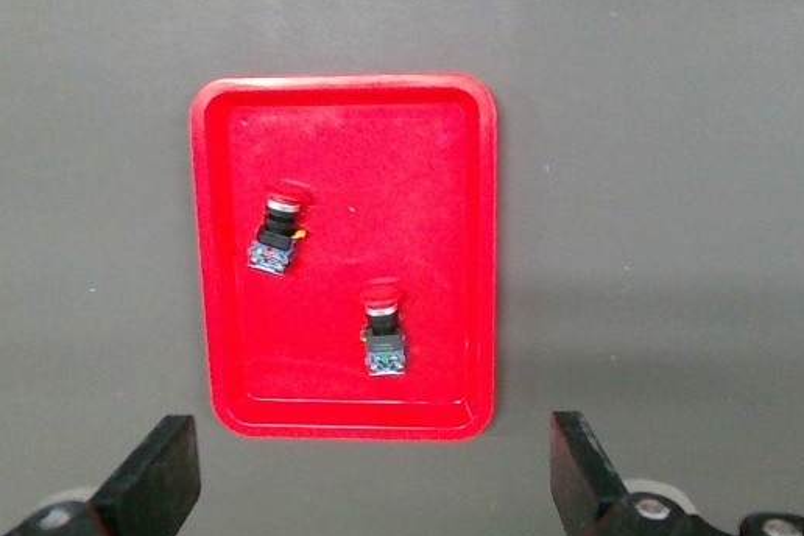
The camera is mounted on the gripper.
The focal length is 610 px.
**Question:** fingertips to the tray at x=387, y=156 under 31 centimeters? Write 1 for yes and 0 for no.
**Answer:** 0

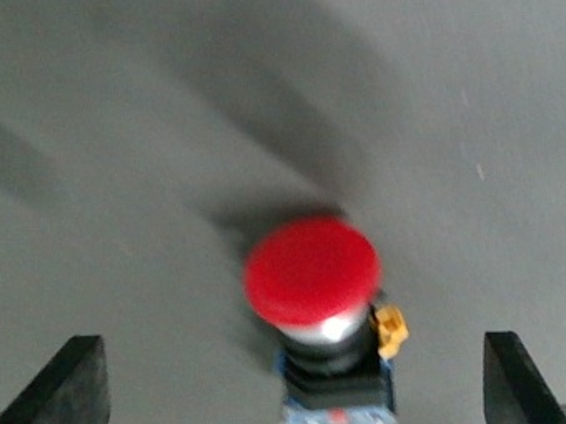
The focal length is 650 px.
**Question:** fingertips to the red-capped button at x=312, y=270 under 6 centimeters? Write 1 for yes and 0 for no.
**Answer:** 1

